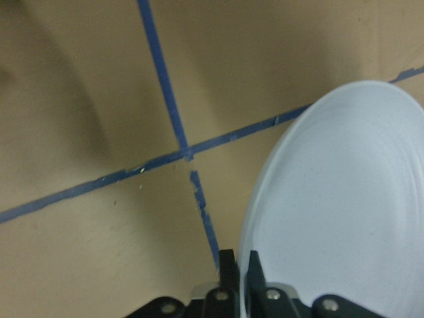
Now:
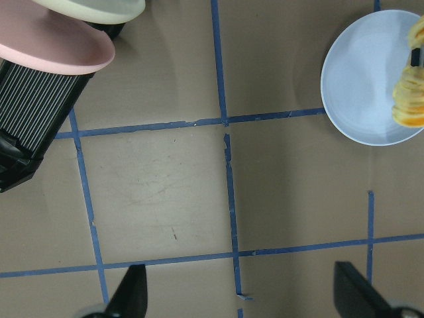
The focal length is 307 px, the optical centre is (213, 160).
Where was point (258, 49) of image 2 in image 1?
[215, 33]
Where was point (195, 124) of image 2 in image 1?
[141, 170]
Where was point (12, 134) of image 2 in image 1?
out of view
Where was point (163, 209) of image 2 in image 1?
[124, 299]
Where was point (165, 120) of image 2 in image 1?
[91, 176]
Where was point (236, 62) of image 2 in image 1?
[185, 60]
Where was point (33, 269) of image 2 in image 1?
out of view
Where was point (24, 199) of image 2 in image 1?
out of view
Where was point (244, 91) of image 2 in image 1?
[207, 102]
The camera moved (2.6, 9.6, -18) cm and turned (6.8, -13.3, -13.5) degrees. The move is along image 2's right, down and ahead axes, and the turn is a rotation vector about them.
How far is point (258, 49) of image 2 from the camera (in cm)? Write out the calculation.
Same point in image 1: (215, 33)
Lens distortion: small
Corrected for the turn = (215, 33) rotated by (-6.8, 13.3, 13.5) degrees = (311, 82)
Disparity in x = 311 - 258 = 53 px
Pixels from centre = 311 - 213 = 98 px
Depth = (focal length × move right - pixels from centre × move ahead) / disparity = (307 × 2.6 - 98 × (-18)) / 53 = (798.2 - (-1764)) / 53 = 2562.2 / 53 = 48.3 cm
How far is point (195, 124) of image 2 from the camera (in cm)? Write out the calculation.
Same point in image 1: (141, 170)
Lens distortion: small
Corrected for the turn = (141, 170) rotated by (-6.8, 13.3, 13.5) degrees = (208, 197)
Disparity in y = 197 - 124 = 73 px
Pixels from centre = 197 - 160 = 37 px
Depth = (focal length × move down - pixels from centre × move ahead) / disparity = (307 × 9.6 - 37 × (-18)) / 73 = (2947.2 - (-666)) / 73 = 3613.2 / 73 = 49.5 cm
